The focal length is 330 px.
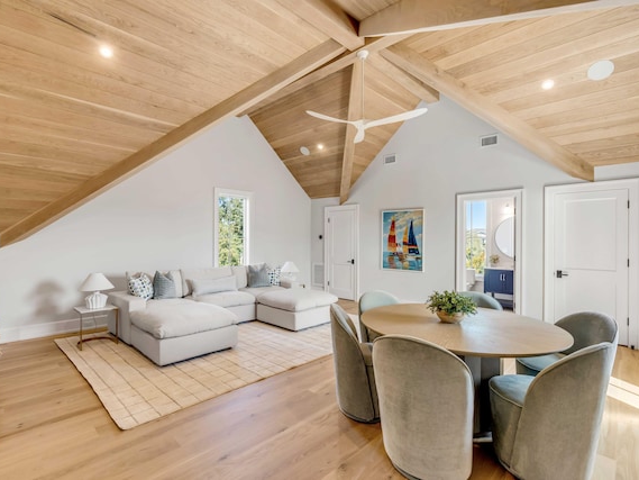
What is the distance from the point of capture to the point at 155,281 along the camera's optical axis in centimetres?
456

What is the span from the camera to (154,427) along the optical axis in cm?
228

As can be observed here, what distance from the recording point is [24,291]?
414 cm

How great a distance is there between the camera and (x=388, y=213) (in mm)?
6582

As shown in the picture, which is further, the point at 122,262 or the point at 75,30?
the point at 122,262

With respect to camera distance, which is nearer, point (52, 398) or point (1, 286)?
point (52, 398)

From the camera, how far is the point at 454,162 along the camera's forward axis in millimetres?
5658

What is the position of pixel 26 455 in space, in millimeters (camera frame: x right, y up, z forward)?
(-1797, -1320, 1964)

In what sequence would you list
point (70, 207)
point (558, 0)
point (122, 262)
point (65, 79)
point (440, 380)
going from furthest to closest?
point (122, 262)
point (70, 207)
point (65, 79)
point (558, 0)
point (440, 380)

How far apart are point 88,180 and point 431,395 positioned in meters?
4.03

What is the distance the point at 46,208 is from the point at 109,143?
141 centimetres

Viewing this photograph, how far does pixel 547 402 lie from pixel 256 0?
3267 millimetres

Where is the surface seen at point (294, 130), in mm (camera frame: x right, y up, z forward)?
(-480, 2080, 6263)

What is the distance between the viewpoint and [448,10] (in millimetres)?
2434

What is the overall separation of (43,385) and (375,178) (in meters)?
5.88

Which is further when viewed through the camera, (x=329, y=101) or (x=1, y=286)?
(x=329, y=101)

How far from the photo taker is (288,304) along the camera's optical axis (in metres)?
4.67

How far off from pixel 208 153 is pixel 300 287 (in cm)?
300

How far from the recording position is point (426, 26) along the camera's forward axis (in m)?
2.55

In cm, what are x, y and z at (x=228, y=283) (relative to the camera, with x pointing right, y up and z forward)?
(-147, -70, 525)

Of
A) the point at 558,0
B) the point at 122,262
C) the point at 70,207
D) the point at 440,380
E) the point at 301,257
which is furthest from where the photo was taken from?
the point at 301,257

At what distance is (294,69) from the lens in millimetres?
3313

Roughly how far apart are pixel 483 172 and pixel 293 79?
11.6ft
